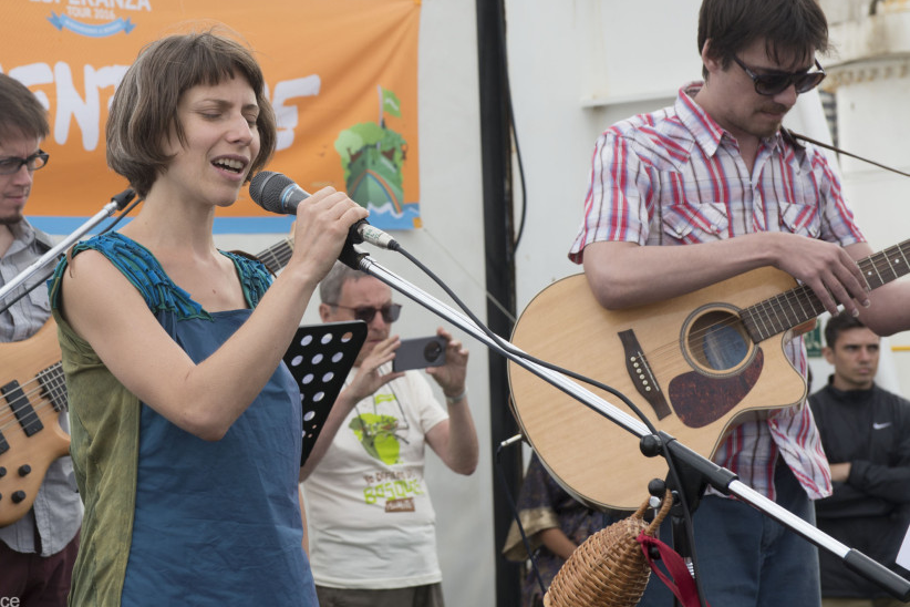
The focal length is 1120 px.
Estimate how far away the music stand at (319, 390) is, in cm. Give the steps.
Edges: (365, 326), (300, 462)
Real span ≈ 29.4 cm
Apparent span = √((365 - 300)² + (462 - 326)²) = 151 px
Distance from the camera = focal length · real span / apparent span = 1120 · 29.4 / 151 = 218.1 cm
